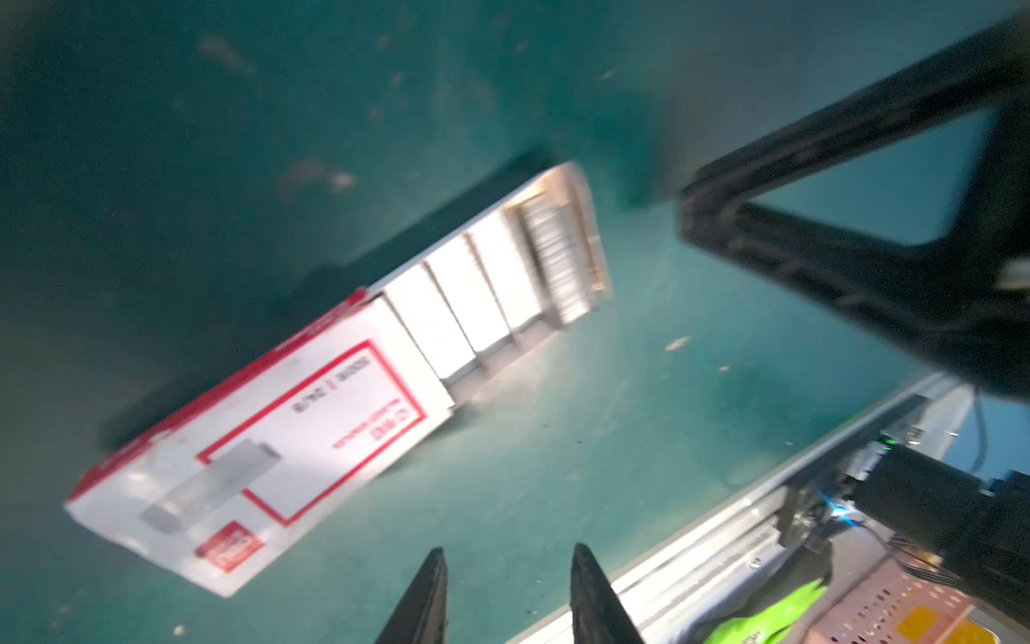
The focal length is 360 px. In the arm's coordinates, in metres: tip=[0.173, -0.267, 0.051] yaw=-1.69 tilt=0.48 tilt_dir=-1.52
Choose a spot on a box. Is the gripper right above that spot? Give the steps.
Box: pixel (209, 495)
Spot straight below the gripper: (455, 455)
Gap right in the picture ≈ -0.062 m
Gap up in the picture ≈ 0.022 m (as if seen from straight overhead; perspective puts the point's pixel below the landing spot)
Picture right, in the arm's axes = (cos(yaw), sin(yaw)) = (cos(-1.69), sin(-1.69)) = (-0.119, -0.993)
Picture up, in the arm's axes = (-sin(yaw), cos(yaw)) = (0.993, -0.119)
Move = gap right · picture right + gap up · picture up = -0.062 · (-0.119, -0.993) + 0.022 · (0.993, -0.119) = (0.029, 0.059) m
New position = tip + move = (0.173, -0.267) + (0.029, 0.059) = (0.202, -0.208) m
Length of the move = √(0.029² + 0.059²) = 0.066 m
Lined up (within 0.02 m)? 0.066 ≥ 0.02, so no
